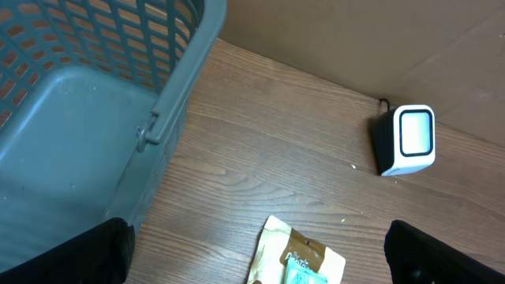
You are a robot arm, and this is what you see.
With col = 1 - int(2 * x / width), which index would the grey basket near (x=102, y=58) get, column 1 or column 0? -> Column 1
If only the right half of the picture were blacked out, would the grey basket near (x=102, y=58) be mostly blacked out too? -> No
